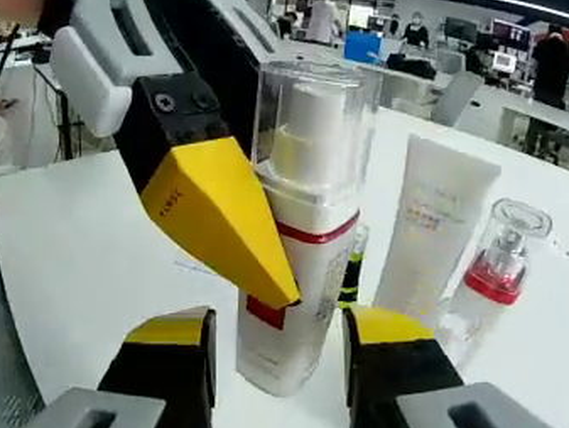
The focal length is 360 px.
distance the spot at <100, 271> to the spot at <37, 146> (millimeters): 1574
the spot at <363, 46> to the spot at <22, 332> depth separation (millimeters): 2447
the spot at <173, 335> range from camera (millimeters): 93
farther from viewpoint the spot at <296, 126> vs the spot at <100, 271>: spot at <100, 271>
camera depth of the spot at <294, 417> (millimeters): 231
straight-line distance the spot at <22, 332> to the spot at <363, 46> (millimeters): 3002
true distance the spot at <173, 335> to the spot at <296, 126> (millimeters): 66
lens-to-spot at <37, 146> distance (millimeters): 1457
